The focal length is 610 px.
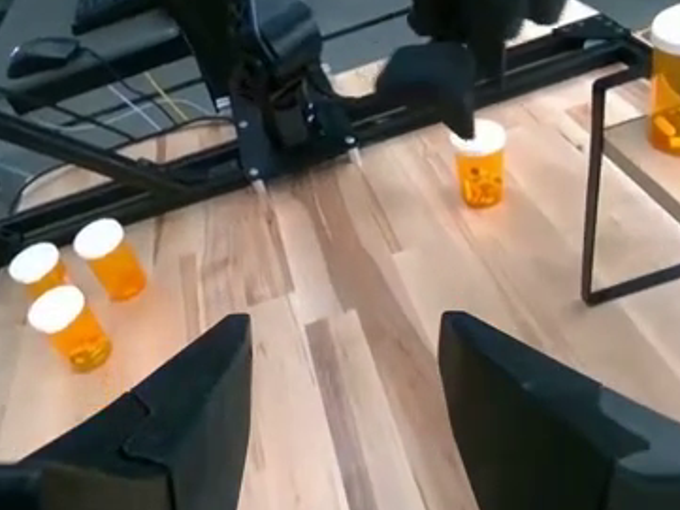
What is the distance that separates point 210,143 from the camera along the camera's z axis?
73.3cm

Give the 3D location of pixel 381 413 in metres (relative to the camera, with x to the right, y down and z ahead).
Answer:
(0.027, 0.107, 0.425)

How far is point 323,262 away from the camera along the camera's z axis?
54.6 centimetres

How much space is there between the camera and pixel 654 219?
0.50 m

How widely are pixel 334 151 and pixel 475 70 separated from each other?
239 mm

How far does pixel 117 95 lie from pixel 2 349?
490 millimetres

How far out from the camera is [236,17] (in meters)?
0.56

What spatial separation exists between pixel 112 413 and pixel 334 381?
15.44 inches

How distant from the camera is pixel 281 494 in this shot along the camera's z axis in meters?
0.40

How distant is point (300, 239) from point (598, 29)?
413 millimetres

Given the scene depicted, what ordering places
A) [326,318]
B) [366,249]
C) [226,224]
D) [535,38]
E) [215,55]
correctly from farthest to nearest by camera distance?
[215,55], [535,38], [226,224], [366,249], [326,318]

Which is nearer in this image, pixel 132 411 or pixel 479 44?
pixel 132 411

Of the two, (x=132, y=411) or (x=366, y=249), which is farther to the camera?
(x=366, y=249)

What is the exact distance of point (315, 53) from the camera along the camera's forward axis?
0.60 meters

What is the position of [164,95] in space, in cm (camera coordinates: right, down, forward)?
(-25.5, -23.2, 86.6)

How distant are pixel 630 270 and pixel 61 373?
46.3cm

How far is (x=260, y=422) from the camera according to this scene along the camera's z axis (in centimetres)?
43.9

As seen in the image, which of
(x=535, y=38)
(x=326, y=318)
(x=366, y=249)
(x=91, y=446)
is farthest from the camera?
(x=535, y=38)

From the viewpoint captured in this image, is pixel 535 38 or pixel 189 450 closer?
pixel 189 450

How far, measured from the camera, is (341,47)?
2730 mm

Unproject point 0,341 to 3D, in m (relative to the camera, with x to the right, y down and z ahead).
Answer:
(-0.320, 0.082, 0.559)

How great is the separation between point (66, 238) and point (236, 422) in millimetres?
630

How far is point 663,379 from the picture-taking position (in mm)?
401
